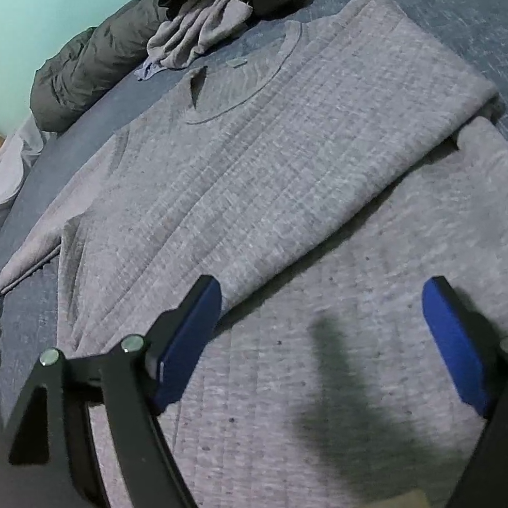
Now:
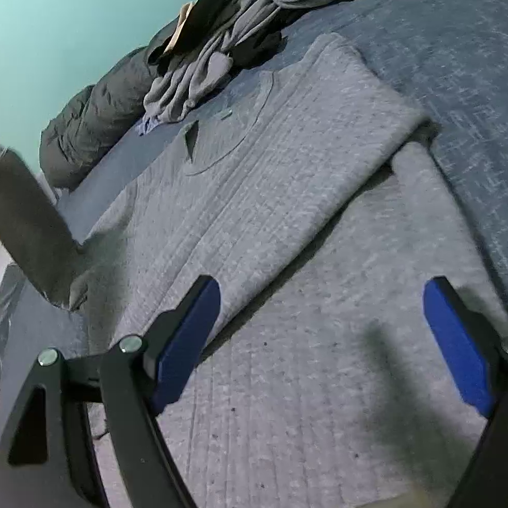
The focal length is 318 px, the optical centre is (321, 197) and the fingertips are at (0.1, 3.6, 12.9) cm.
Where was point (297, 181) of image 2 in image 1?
[332, 142]
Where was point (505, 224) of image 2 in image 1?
out of view
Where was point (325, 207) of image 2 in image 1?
[376, 178]
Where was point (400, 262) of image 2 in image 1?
[480, 259]
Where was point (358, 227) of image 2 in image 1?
[417, 208]
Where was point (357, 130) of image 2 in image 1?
[413, 93]
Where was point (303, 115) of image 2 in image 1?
[341, 69]
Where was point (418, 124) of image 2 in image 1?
[488, 98]
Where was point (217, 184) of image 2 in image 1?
[226, 136]
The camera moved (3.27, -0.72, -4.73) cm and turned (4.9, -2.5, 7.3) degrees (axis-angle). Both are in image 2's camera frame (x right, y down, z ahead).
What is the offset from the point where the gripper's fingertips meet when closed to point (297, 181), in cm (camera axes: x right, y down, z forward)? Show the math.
Match in image 1: (332, 142)
Lens distortion: small
With the camera's turn undone = (332, 142) rotated by (-4.9, 2.5, -7.3) degrees = (340, 168)
Disparity in x = 340 - 297 = 43 px
Pixels from centre = 340 - 321 = 19 px
Depth = (focal length * move right - pixels from centre * move ahead) / disparity = (318 * 3.27 - 19 * (-4.73)) / 43 = (1039.86 - (-89.87)) / 43 = 1129.73 / 43 = 26.3 cm
Right of the camera = (x - centre x) * depth / focal length = (297 - 321) * 26.3 / 318 = -2.0 cm
Down from the camera = (y - centre y) * depth / focal length = (181 - 197) * 26.3 / 318 = -1.3 cm
Offset = (right, down, depth) - fingertips = (-2.0, -1.3, 26.3) - (0.1, 3.6, 12.9) = (-2.1, -4.9, 13.4) cm
Between the fingers? no
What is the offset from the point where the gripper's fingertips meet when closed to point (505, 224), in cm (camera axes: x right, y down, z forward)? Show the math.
Match in image 1: out of view, so can't triangulate
Depth: about 16.0 cm
Right of the camera: about 10.6 cm
Down from the camera: about 1.6 cm
Offset = (right, down, depth) - fingertips = (10.6, 1.6, 16.0) - (0.1, 3.6, 12.9) = (10.5, -2.0, 3.1) cm
Between the fingers? no
